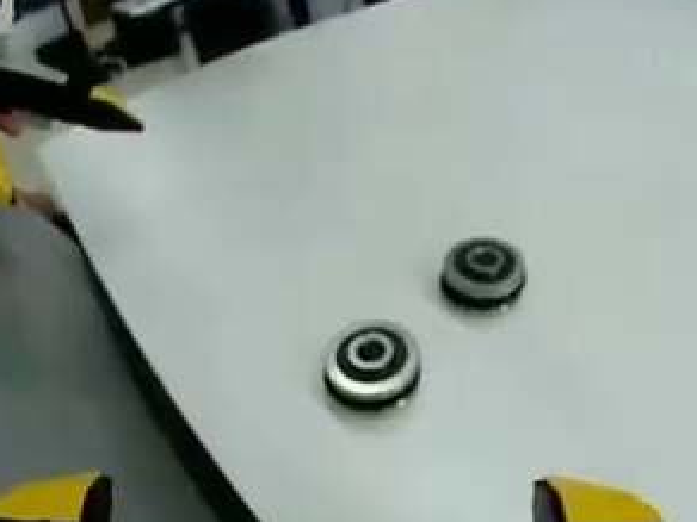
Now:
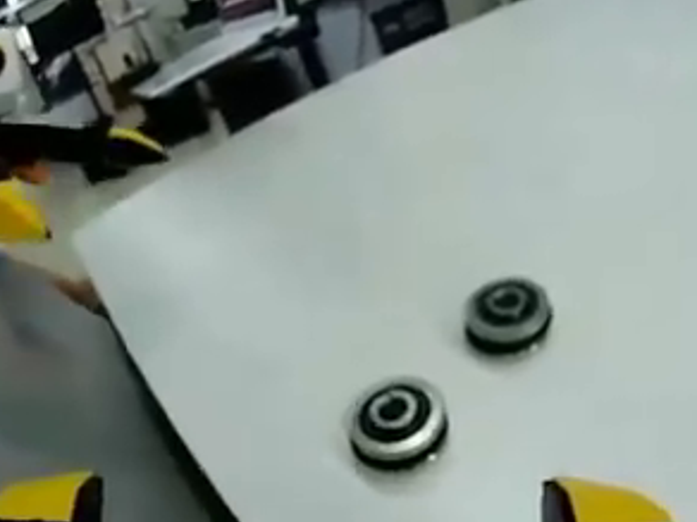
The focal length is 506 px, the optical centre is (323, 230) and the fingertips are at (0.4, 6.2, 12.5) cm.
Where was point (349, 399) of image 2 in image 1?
[326, 337]
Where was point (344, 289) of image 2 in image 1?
[322, 229]
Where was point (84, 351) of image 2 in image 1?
[42, 263]
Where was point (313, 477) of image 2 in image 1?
[286, 414]
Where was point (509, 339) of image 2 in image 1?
[484, 296]
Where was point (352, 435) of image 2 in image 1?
[326, 372]
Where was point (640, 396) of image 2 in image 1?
[606, 370]
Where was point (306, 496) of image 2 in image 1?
[278, 431]
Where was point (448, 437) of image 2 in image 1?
[421, 384]
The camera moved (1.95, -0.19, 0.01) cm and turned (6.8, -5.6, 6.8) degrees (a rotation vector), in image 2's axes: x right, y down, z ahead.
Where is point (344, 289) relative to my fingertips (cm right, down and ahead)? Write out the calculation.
Same point in image 1: (322, 229)
Lens distortion: small
Without the rotation = (322, 229) rotated by (-6.8, 5.6, -6.8) degrees = (375, 287)
Parallax in x = 375 - 344 = 31 px
Pixels from centre = 375 - 323 = 52 px
Depth = (focal length · move right - pixels from centre · move ahead) / parallax = (506 · 1.95 - 52 · 0.01) / 31 = (986.7 - 0.52) / 31 = 986.18 / 31 = 31.8 cm
Right of the camera = (x - centre x) · depth / focal length = (344 - 323) · 31.8 / 506 = 1.3 cm
Down from the camera = (y - centre y) · depth / focal length = (289 - 230) · 31.8 / 506 = 3.7 cm
Offset = (right, down, depth) - fingertips = (1.3, 3.7, 31.8) - (0.4, 6.2, 12.5) = (0.9, -2.5, 19.3) cm
If I closed now, would that point be between the fingertips? no
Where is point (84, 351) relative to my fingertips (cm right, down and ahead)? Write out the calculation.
Same point in image 1: (42, 263)
Lens distortion: too large to triangulate
Estimated depth ≈ 32.3 cm
Right of the camera ≈ -17.0 cm
Down from the camera ≈ 8.6 cm
Offset = (right, down, depth) - fingertips = (-17.0, 8.6, 32.3) - (0.4, 6.2, 12.5) = (-17.4, 2.4, 19.8) cm
If I closed now, would that point be between the fingertips? no
